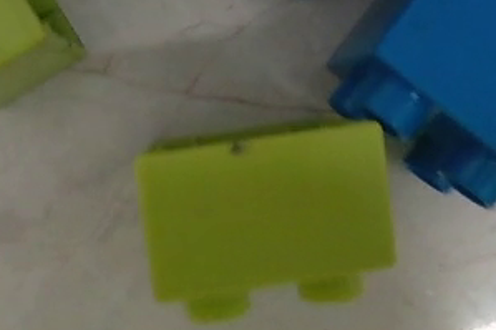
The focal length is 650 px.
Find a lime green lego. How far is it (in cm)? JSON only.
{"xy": [264, 213], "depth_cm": 8.2}
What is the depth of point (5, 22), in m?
0.078
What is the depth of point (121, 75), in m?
0.110
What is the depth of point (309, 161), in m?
0.082
